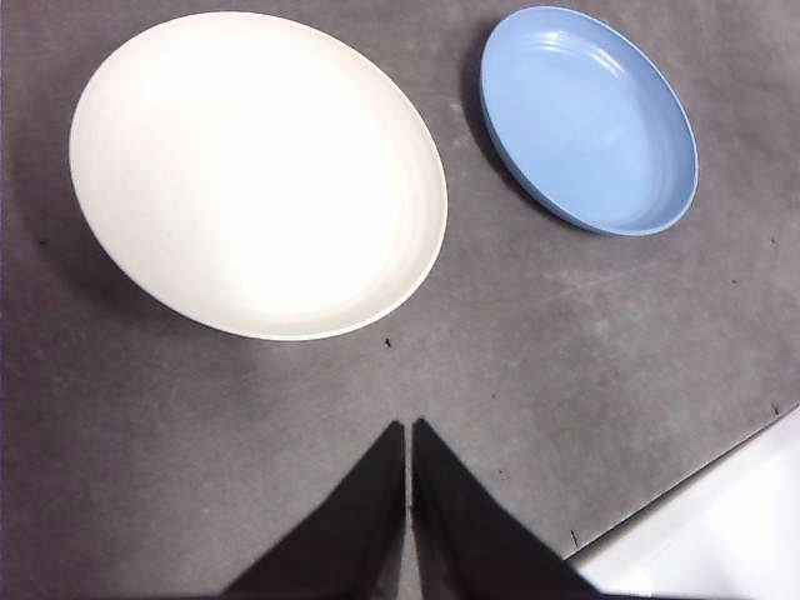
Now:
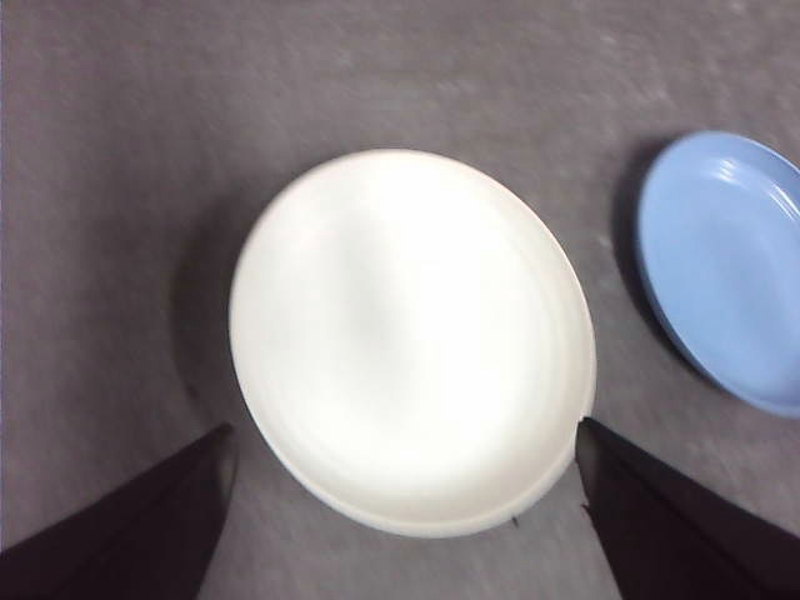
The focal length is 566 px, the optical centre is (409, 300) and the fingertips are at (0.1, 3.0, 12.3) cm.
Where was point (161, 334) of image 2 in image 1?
[4, 193]
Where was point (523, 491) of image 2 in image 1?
[389, 306]
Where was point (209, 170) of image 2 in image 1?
[43, 42]
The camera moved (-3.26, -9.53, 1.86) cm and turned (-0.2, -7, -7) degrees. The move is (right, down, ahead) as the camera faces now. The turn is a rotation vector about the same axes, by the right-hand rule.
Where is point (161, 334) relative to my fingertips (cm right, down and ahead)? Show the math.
In image 1: (4, 193)
Lens distortion: small
With the camera's turn undone = (4, 193) rotated by (0.2, 7, 7) degrees = (115, 158)
Parallax in y = 158 - 334 = -176 px
Pixels from centre = 158 - 300 = -142 px
Depth = (focal length × move down - pixels from centre × move ahead) / parallax = (566 × (-9.53) - (-142) × 1.86) / (-176) = (-5393.98 - (-264.12)) / (-176) = -5129.86 / (-176) = 29.1 cm
Right of the camera ≈ -12.6 cm
Down from the camera ≈ 1.7 cm
Offset = (right, down, depth) - fingertips = (-12.6, 1.7, 29.1) - (0.1, 3.0, 12.3) = (-12.7, -1.3, 16.8) cm
Is that point where the fingertips would close? no
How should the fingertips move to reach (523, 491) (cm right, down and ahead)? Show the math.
In image 1: (389, 306)
Lens distortion: small
With the camera's turn undone = (389, 306) rotated by (0.2, 7, 7) degrees = (458, 306)
Parallax in y = 306 - 491 = -185 px
Pixels from centre = 306 - 300 = 6 px
Depth = (focal length × move down - pixels from centre × move ahead) / parallax = (566 × (-9.53) - 6 × 1.86) / (-185) = (-5393.98 - 11.16) / (-185) = -5405.14 / (-185) = 29.2 cm
Right of the camera = (x - centre x) × depth / focal length = (523 - 409) × 29.2 / 566 = 5.9 cm
Down from the camera = (y - centre y) × depth / focal length = (491 - 300) × 29.2 / 566 = 9.9 cm
Offset = (right, down, depth) - fingertips = (5.9, 9.9, 29.2) - (0.1, 3.0, 12.3) = (5.8, 6.9, 16.9) cm
Is that point where the fingertips would close? no
